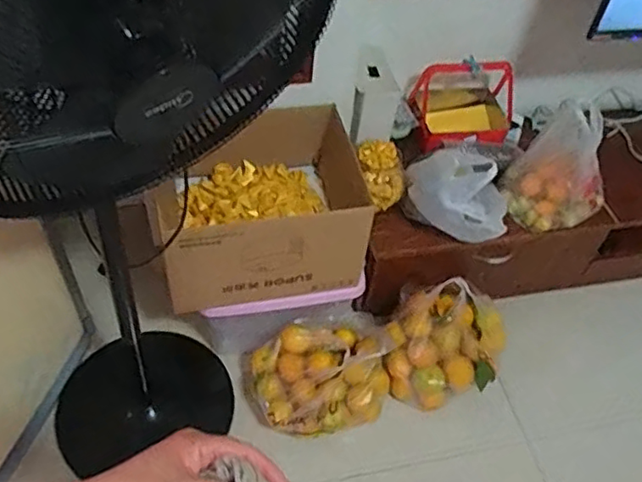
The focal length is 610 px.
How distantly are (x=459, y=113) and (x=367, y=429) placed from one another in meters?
0.880

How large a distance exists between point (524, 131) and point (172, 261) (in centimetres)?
107.9

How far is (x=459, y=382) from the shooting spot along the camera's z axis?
1.401 meters

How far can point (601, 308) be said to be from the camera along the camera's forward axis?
69.11 inches

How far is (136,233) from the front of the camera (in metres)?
1.489

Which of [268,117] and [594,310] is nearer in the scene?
[268,117]

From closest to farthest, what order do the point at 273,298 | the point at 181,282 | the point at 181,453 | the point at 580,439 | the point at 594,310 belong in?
the point at 181,453 < the point at 181,282 < the point at 273,298 < the point at 580,439 < the point at 594,310

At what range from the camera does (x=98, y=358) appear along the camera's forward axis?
144.4 cm

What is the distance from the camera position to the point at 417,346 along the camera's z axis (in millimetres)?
1358

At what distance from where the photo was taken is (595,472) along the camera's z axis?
4.597 ft

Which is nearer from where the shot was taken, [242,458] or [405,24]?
[242,458]

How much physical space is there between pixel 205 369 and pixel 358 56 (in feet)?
2.691

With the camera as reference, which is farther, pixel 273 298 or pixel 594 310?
pixel 594 310

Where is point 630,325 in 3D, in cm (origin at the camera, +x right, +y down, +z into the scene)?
(89.4, 24.4, 175.4)

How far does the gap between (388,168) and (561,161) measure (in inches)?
15.76

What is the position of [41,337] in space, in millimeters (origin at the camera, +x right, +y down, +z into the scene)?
(-586, 202, 1272)

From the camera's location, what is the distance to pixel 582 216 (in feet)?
4.809

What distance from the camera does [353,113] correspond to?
55.58 inches

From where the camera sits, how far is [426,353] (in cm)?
139.5

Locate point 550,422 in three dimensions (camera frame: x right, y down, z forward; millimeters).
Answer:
(557, 438, 1471)

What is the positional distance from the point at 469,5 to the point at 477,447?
3.287ft

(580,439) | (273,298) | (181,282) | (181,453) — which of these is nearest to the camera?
(181,453)

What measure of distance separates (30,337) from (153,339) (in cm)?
29.1
